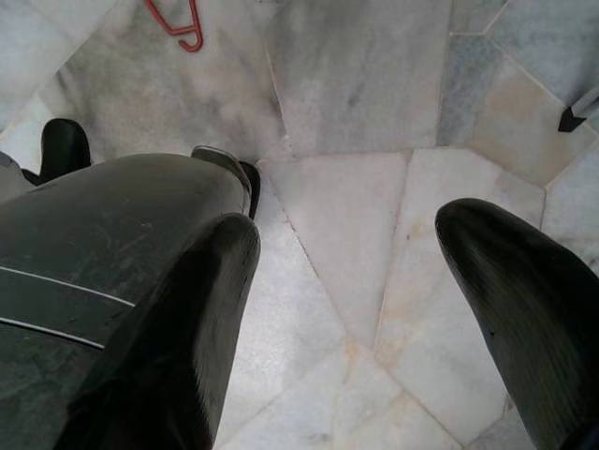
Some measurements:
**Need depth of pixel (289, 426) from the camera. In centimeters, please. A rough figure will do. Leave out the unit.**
68

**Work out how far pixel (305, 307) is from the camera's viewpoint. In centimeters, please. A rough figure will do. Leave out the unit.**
64

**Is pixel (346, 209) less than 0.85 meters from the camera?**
Yep

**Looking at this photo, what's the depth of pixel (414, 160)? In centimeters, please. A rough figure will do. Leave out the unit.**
61

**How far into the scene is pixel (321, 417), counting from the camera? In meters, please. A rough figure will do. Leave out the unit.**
0.68

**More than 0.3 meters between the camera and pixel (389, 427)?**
Yep

